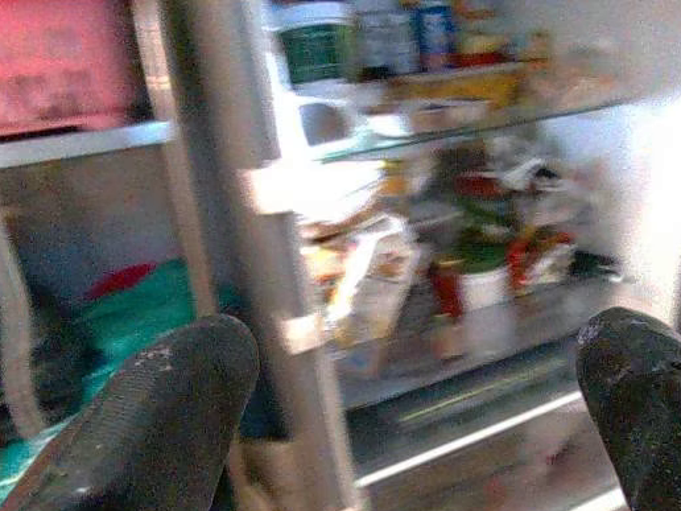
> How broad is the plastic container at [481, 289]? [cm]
5.0
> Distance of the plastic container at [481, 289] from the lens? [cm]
76.2
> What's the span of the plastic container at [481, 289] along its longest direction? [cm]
7.2
